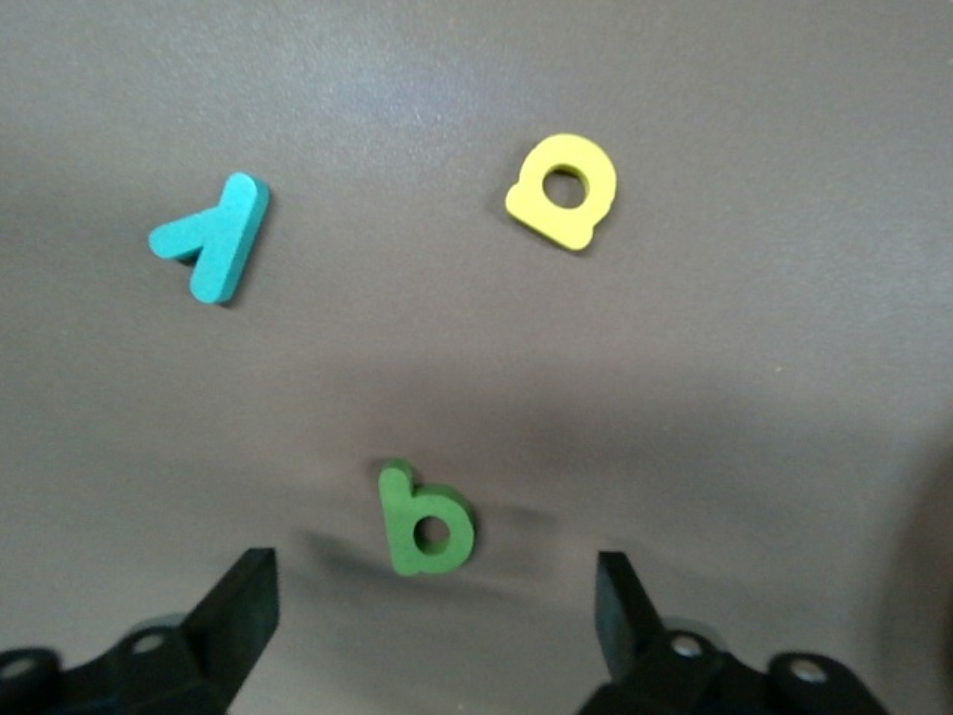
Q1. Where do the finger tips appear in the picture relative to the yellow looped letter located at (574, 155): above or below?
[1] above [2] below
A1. 2

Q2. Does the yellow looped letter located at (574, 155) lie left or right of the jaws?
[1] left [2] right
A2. 2

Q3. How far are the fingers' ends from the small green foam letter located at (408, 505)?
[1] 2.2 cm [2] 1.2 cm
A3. 1

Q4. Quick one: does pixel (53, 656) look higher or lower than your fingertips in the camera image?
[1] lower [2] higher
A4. 1

